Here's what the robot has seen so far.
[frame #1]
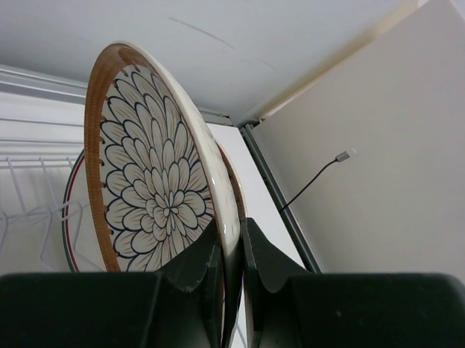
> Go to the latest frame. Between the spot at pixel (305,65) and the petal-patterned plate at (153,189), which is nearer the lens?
The petal-patterned plate at (153,189).
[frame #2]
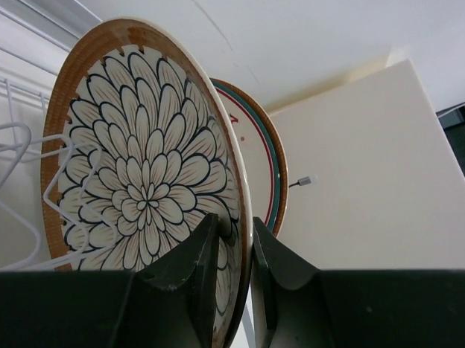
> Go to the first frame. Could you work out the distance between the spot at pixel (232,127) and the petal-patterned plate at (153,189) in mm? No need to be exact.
566 millimeters.
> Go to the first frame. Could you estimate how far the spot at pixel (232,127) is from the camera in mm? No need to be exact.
754 millimeters.
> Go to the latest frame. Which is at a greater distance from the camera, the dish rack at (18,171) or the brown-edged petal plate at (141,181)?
The dish rack.
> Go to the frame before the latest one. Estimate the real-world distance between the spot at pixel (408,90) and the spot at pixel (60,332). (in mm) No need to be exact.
852 millimeters.
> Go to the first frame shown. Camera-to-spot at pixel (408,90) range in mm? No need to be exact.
716 millimeters.
